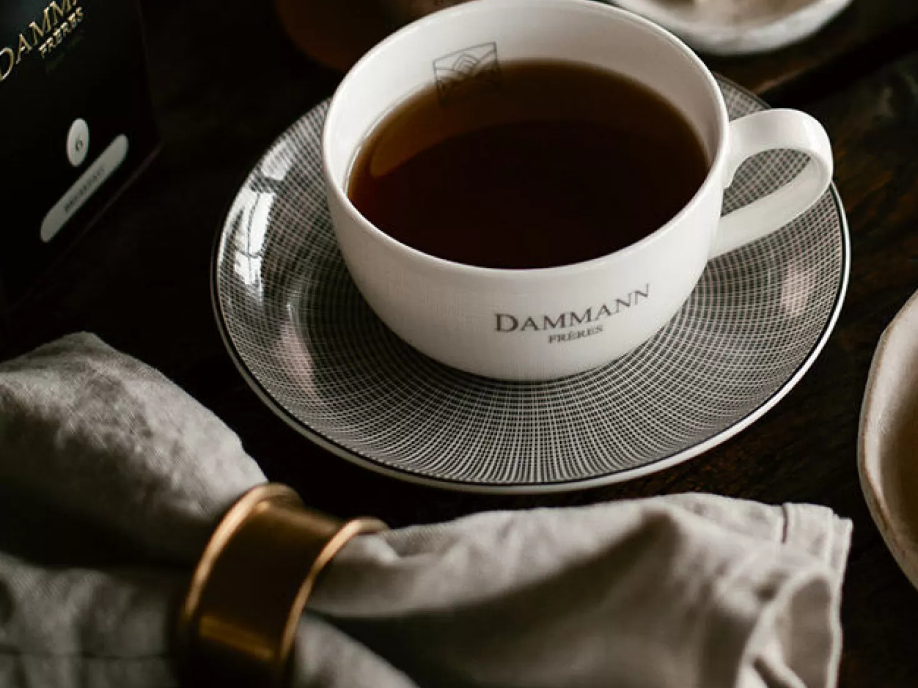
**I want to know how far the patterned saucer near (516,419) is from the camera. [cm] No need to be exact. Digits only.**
75

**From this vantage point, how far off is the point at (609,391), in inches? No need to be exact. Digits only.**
30

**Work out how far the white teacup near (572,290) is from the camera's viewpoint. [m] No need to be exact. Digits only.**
0.73

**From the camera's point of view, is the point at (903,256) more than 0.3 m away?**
Yep.

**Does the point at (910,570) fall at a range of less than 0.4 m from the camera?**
Nope.

